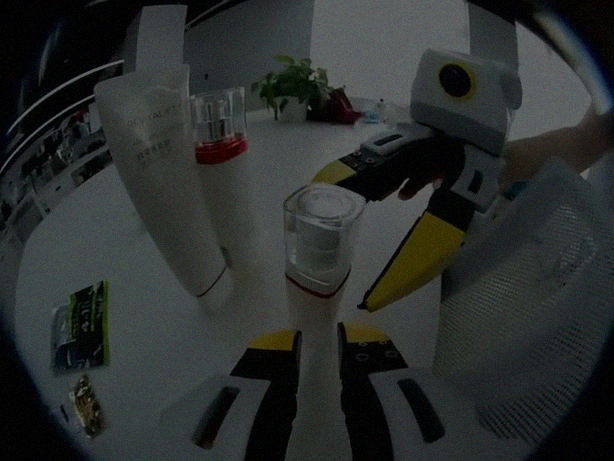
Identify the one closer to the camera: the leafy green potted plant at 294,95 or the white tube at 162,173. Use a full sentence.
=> Comparing how far the leafy green potted plant at 294,95 and the white tube at 162,173 are from the camera, the nearer is the white tube.
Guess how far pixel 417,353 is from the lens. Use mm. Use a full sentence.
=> Relative to the camera, pixel 417,353 sits at a depth of 132 millimetres.
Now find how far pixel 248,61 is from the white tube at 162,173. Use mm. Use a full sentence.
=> The Euclidean distance from the white tube at 162,173 to pixel 248,61 measures 3020 millimetres.
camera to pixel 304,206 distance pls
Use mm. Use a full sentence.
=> The camera is separated from pixel 304,206 by 78 millimetres.
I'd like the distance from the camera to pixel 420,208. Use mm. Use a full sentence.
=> Pixel 420,208 has a depth from the camera of 309 millimetres.
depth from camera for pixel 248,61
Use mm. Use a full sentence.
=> Seen from the camera, pixel 248,61 lies at a depth of 1949 millimetres.
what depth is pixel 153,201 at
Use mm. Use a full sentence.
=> The camera sees pixel 153,201 at a depth of 82 millimetres.
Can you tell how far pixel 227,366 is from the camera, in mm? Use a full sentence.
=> From the viewpoint of this photo, pixel 227,366 is 122 millimetres away.
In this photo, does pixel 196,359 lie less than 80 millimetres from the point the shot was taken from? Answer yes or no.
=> no
